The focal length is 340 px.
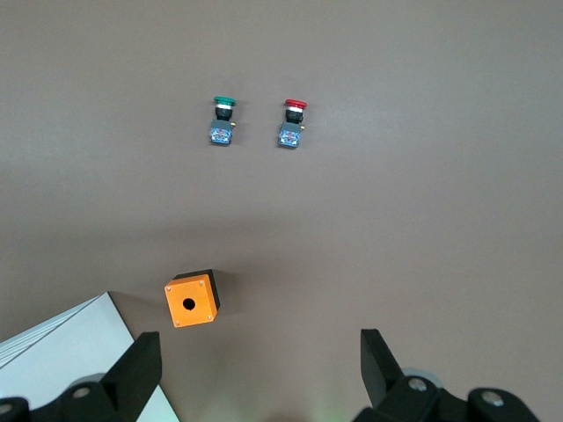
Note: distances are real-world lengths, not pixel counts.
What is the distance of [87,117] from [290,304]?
509 mm

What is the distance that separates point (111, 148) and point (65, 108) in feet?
0.35

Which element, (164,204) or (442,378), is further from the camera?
(442,378)

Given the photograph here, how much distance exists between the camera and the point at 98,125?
24.07 inches

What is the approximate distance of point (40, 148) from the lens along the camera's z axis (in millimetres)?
619

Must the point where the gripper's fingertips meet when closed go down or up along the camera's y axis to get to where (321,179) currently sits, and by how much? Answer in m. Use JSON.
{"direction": "up", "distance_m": 0.119}

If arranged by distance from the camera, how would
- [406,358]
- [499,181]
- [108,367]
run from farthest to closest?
1. [406,358]
2. [499,181]
3. [108,367]

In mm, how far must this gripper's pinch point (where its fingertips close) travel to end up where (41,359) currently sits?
450

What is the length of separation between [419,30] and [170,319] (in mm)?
696

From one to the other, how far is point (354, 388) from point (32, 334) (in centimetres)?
59.2

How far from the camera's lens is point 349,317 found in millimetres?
657

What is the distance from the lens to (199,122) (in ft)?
2.00

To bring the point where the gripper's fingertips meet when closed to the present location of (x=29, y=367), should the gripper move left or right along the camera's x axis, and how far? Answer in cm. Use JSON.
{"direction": "left", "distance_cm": 31.5}

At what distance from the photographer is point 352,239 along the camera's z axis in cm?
63.4

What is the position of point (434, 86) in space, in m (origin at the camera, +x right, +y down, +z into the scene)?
(0.263, -0.220, 0.591)

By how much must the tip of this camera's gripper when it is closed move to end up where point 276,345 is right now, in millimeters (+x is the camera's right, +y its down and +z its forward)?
(-3, 203, 504)

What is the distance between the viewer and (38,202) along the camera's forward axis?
63.3 centimetres

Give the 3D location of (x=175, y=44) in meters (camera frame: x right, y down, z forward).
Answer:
(-0.188, -0.293, 0.589)

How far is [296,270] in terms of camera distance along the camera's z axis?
645mm

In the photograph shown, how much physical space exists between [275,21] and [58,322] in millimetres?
627

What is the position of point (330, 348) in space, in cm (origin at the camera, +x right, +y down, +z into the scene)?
(9.2, 26.8, 66.7)

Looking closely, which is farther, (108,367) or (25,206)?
(25,206)

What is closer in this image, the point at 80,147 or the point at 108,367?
the point at 108,367

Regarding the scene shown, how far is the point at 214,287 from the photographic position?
641 mm

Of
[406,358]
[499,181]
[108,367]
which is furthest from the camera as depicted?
[406,358]

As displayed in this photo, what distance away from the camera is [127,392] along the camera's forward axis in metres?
0.12

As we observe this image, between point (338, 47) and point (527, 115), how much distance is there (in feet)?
1.16
